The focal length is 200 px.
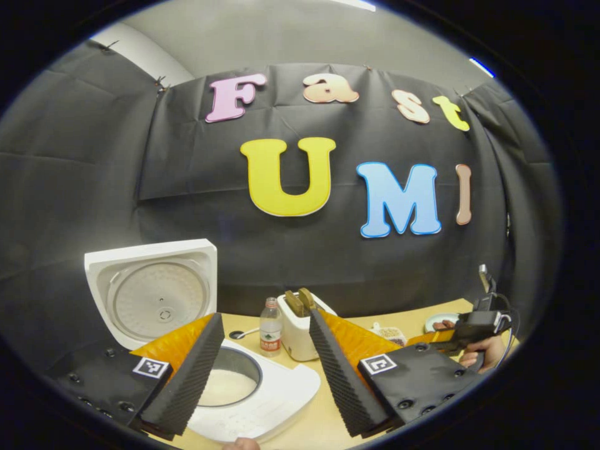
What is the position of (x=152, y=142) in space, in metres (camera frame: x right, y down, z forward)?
(-0.672, -0.462, 0.676)

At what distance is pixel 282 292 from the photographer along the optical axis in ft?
2.413

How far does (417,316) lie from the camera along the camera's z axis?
691mm

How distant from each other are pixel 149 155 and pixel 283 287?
902 mm

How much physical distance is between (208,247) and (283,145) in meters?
0.548

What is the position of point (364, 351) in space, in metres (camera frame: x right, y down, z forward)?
(0.039, 0.075, 0.083)

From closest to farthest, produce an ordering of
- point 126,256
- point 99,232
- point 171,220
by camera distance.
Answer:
point 126,256
point 99,232
point 171,220

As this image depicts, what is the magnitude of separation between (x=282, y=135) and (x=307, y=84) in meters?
0.365

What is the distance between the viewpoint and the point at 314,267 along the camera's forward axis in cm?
73.8

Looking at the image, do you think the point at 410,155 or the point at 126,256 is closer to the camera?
the point at 126,256

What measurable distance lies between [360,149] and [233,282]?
783 millimetres

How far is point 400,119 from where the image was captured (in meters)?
0.717

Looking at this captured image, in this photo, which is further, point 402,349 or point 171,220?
point 171,220

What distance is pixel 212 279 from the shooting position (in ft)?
1.236

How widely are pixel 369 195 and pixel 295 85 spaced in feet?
2.163

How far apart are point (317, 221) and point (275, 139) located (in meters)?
0.399

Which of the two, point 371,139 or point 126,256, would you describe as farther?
point 371,139

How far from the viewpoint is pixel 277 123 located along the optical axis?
0.713m

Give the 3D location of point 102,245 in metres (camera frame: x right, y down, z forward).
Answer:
(-0.723, 0.088, 0.461)

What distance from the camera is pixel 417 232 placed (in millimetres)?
732

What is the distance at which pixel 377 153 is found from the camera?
72.5cm

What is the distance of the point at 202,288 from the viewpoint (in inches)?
14.29

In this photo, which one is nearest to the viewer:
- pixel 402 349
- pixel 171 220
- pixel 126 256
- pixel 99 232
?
pixel 402 349
